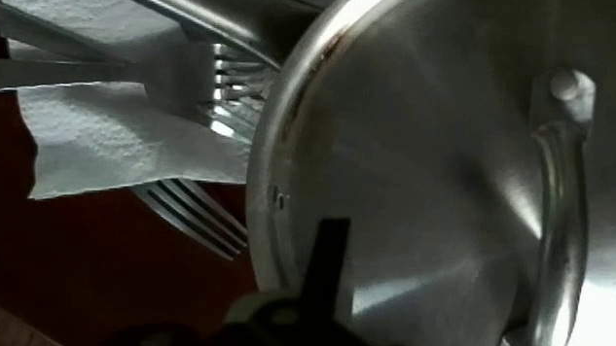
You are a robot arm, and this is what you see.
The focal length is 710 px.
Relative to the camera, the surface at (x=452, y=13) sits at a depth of 20.9 cm.
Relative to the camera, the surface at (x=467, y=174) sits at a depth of 21.5 cm.
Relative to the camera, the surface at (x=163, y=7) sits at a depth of 24.2 cm.
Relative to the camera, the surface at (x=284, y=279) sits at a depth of 23.5 cm.
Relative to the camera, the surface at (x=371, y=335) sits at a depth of 23.3 cm.
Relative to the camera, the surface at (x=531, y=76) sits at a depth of 20.4 cm.
